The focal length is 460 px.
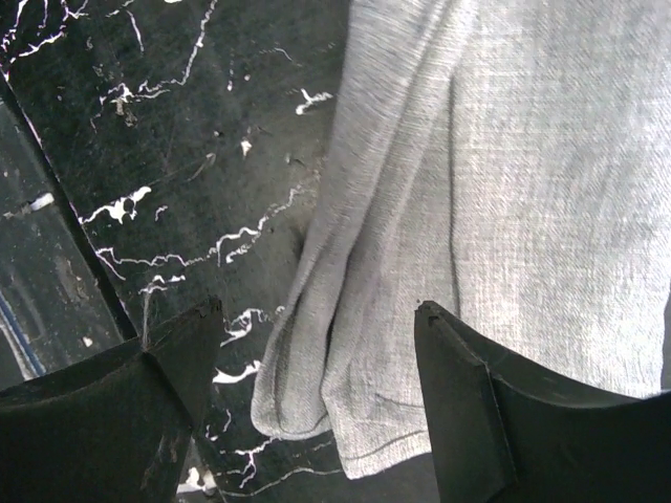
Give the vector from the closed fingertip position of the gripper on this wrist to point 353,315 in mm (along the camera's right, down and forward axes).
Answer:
(14, 7, 33)

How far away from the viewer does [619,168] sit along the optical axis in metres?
0.152

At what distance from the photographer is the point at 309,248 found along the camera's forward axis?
0.525 ft

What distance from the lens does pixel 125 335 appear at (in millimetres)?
237

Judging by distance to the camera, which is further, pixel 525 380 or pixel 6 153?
pixel 6 153

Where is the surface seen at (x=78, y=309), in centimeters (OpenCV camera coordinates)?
(-13.6, 3.1, 24.0)

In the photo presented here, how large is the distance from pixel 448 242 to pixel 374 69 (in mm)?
73

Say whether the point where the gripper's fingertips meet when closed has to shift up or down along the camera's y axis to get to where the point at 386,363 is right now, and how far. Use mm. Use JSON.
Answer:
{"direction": "down", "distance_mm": 28}

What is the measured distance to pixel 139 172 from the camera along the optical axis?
211mm

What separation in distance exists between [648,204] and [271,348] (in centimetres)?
14.5

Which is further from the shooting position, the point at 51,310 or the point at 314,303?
the point at 51,310

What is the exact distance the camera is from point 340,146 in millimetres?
150

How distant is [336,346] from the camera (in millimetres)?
183

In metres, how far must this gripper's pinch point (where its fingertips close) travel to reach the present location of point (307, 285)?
0.016

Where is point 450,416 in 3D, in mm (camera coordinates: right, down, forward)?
(26, 38, 103)

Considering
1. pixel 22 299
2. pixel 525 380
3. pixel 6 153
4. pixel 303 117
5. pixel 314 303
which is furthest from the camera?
pixel 22 299

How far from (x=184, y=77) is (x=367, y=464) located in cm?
18.4

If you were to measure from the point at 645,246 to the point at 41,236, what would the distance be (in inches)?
10.69

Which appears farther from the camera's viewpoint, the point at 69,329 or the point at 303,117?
the point at 69,329

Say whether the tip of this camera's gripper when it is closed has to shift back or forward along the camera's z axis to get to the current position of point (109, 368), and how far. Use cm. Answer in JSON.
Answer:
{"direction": "back", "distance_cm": 6.1}

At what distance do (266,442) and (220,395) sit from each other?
0.034 meters

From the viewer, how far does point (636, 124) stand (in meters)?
0.145

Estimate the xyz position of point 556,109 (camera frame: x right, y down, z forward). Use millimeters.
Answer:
(75, -48, 153)

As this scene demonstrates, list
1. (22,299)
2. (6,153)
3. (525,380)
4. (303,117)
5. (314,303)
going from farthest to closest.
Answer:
(22,299) → (6,153) → (303,117) → (314,303) → (525,380)

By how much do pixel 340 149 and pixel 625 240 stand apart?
107 millimetres

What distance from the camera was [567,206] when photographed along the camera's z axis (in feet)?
0.538

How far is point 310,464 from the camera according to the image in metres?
0.228
